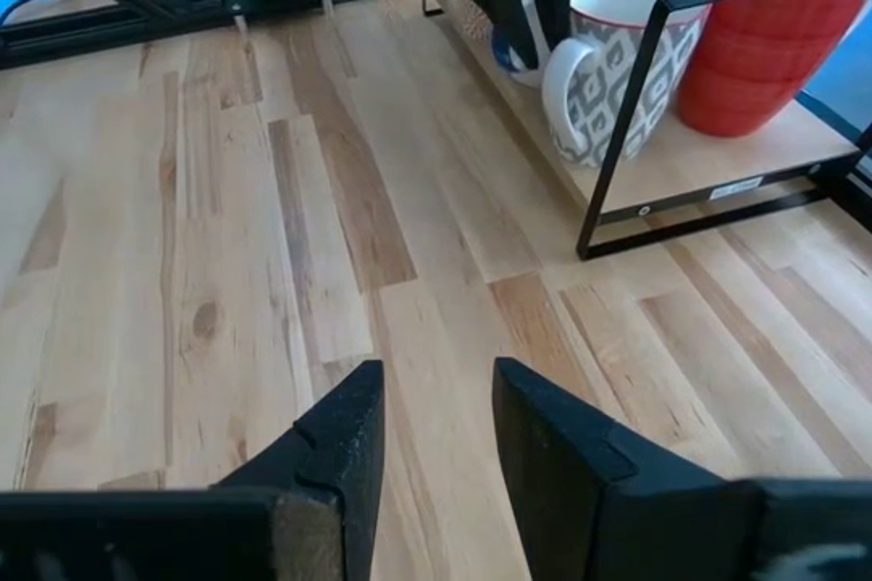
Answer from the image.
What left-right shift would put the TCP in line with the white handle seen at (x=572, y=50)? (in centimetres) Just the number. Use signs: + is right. 8.9
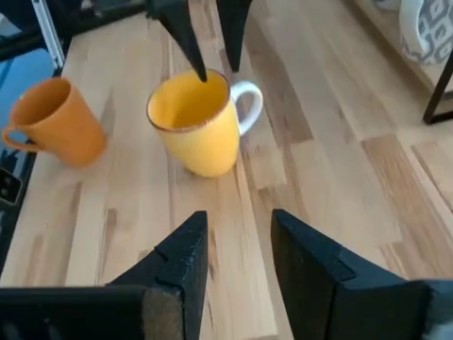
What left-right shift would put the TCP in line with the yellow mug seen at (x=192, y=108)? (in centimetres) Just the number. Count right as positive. -3.3
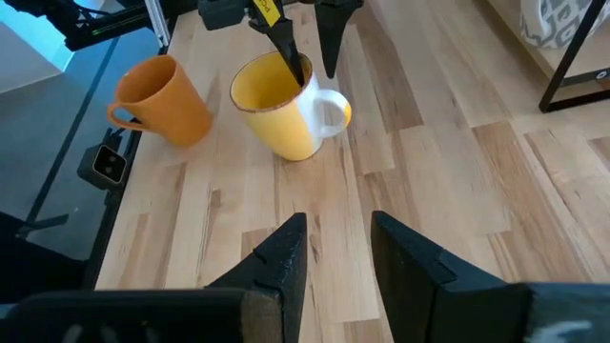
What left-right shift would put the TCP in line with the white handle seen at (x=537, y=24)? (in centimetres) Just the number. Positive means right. 19.7
